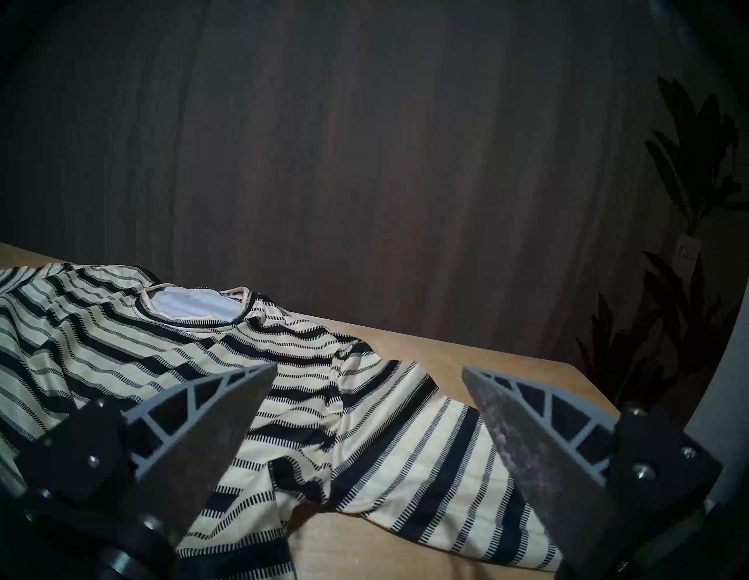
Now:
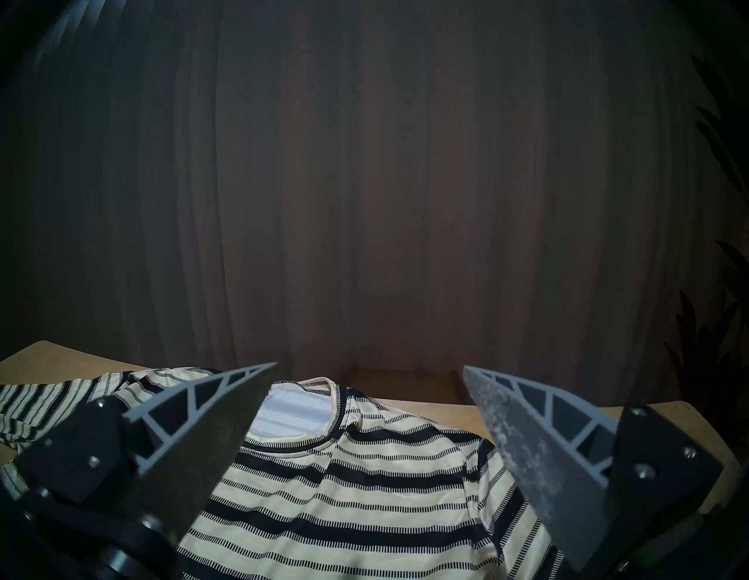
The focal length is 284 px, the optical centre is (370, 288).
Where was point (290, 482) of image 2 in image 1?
[186, 345]
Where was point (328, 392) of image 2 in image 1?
[242, 299]
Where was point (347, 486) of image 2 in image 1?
[236, 353]
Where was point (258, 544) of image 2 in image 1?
[144, 379]
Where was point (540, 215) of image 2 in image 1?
[474, 206]
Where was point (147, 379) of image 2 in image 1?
[83, 270]
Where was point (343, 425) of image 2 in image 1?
[246, 317]
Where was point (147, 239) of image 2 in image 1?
[104, 171]
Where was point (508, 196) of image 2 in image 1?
[449, 184]
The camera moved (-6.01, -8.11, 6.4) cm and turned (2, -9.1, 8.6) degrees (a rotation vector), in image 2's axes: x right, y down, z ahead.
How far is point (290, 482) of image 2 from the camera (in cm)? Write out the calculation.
In image 1: (186, 345)
Lens distortion: too large to triangulate
Estimated depth ~ 23.6 cm
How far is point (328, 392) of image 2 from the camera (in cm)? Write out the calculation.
In image 1: (242, 299)
Lens distortion: small
With the camera's turn undone = (242, 299) rotated by (-2, 9.1, -8.6) degrees = (296, 323)
Disparity in y = 323 - 392 = -69 px
Pixels from centre = 323 - 288 = 35 px
Depth = (focal length * move down - pixels from centre * move ahead) / disparity = (284 * (-8.11) - 35 * 6.4) / (-69) = (-2303.24 - 224) / (-69) = -2527.24 / (-69) = 36.6 cm
